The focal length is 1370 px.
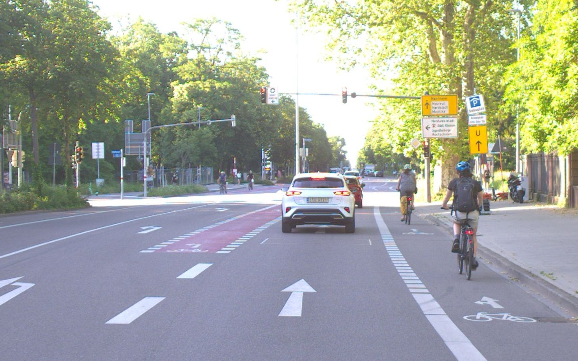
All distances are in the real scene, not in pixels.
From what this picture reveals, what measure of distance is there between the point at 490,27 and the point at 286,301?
57.7m

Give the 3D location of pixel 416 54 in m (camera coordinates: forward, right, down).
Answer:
(75.17, 6.99, -6.88)

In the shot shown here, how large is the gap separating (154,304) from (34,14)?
30.3 m

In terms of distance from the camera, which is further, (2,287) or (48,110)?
(48,110)

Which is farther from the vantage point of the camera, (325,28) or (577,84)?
(325,28)

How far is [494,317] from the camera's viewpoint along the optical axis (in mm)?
15253

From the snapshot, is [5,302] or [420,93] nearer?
[5,302]

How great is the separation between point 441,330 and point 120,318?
3416 mm

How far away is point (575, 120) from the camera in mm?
44647

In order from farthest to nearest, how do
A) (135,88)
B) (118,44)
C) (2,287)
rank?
1. (135,88)
2. (118,44)
3. (2,287)

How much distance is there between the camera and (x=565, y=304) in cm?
1701

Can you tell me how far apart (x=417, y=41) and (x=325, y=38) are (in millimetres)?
6221

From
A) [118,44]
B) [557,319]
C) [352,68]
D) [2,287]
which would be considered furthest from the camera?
[352,68]

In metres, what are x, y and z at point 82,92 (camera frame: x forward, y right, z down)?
(60.97, -9.16, -3.90)

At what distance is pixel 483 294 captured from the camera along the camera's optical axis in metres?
18.1

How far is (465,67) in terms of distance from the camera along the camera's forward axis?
2778 inches

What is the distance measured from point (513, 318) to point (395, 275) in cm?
572

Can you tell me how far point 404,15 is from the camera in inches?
2579

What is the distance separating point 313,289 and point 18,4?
28.8 metres

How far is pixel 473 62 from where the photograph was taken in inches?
2773

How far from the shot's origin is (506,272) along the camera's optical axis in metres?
21.9

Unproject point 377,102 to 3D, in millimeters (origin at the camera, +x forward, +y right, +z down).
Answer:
(73689, 4784, -4163)

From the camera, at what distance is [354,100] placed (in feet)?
229
